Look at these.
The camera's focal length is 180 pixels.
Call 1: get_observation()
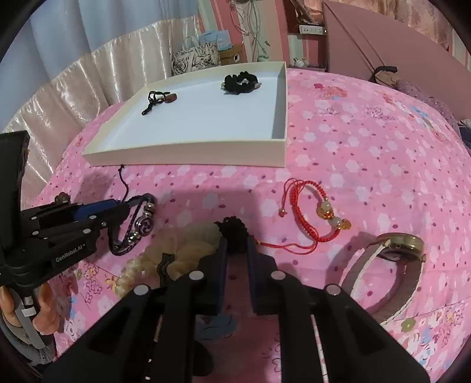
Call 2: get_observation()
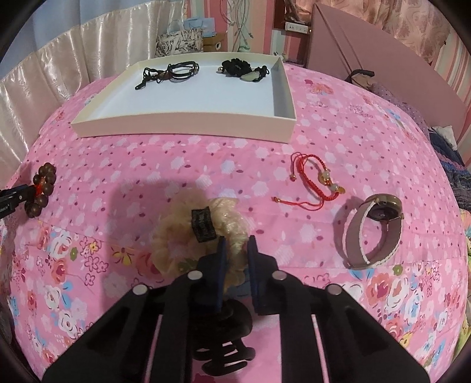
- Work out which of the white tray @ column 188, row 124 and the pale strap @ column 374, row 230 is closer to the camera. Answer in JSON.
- {"value": "pale strap"}
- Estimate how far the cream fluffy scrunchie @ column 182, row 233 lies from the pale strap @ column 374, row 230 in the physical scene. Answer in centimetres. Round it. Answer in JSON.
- {"value_cm": 18}
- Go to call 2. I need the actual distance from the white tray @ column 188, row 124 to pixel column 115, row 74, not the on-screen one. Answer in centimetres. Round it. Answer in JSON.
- {"value_cm": 67}
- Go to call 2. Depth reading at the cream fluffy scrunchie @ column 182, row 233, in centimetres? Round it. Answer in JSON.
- {"value_cm": 13}
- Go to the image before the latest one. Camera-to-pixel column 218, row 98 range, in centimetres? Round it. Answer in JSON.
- {"value_cm": 28}
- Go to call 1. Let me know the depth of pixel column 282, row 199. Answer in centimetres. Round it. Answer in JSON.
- {"value_cm": 15}
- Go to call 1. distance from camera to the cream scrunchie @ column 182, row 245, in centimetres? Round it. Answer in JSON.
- {"value_cm": 13}
